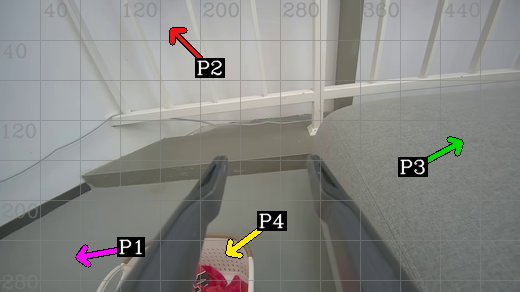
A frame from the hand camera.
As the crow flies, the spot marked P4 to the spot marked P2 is 35 in.
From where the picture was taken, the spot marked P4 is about 18 in away.
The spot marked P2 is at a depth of 33 in.
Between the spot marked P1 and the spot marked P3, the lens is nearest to the spot marked P3.
